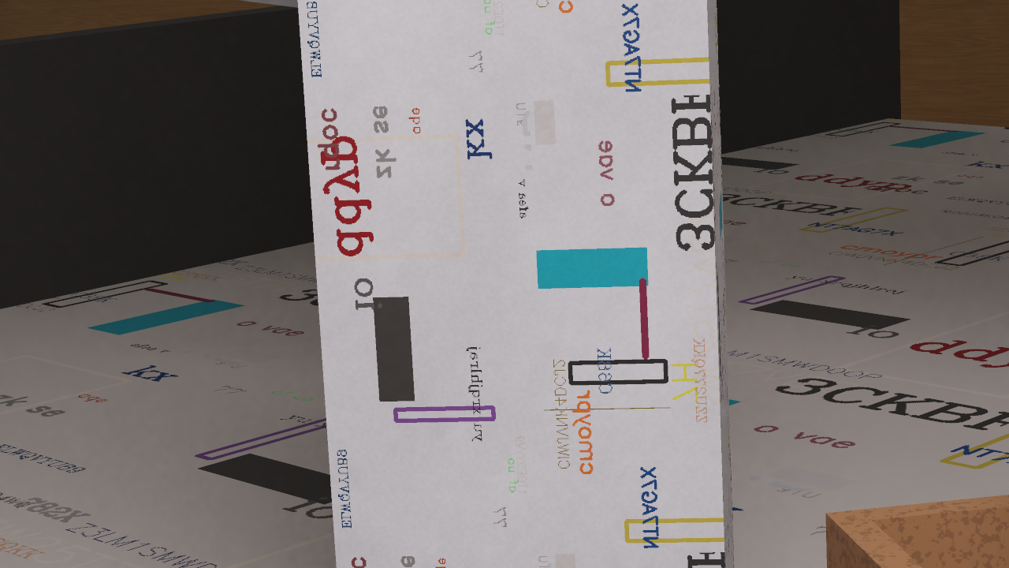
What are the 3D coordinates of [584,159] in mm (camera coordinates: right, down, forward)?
(14, -22, 411)

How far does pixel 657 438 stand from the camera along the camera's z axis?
1.380ft

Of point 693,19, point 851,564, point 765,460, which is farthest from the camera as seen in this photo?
point 765,460

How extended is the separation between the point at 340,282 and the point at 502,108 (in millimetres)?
44

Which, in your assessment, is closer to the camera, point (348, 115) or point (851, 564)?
point (851, 564)

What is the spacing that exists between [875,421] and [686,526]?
29.6cm

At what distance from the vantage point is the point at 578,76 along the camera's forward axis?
16.08 inches

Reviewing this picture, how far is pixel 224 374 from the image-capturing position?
0.811 m

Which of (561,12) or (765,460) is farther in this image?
(765,460)

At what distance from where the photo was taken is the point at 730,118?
124.7cm

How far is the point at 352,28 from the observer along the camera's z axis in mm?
411

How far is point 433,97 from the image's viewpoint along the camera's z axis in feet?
1.352

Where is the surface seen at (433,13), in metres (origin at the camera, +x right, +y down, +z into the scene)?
(-0.013, -0.048, 0.409)

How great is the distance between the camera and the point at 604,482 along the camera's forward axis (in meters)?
0.424

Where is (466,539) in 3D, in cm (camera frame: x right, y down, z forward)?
(-0.7, 4.8, 42.9)

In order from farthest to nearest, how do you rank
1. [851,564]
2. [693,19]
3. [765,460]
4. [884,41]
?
[884,41] > [765,460] > [693,19] > [851,564]

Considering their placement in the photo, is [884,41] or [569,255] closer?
[569,255]

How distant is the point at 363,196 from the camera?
16.43 inches

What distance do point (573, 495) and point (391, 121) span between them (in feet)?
0.251

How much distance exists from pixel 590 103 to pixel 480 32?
23 mm

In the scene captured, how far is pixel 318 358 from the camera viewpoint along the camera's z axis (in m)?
0.828

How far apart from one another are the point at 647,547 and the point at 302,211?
637mm

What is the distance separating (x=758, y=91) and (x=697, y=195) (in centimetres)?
86.2
